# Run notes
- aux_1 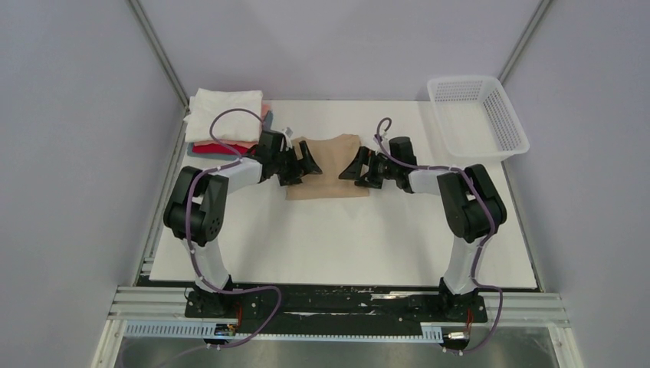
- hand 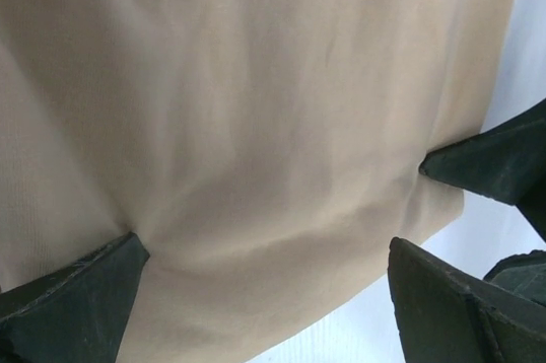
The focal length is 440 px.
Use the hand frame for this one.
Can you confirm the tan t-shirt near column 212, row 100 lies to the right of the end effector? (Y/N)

N

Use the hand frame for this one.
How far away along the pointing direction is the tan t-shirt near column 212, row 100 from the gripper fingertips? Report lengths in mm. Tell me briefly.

About 41 mm.

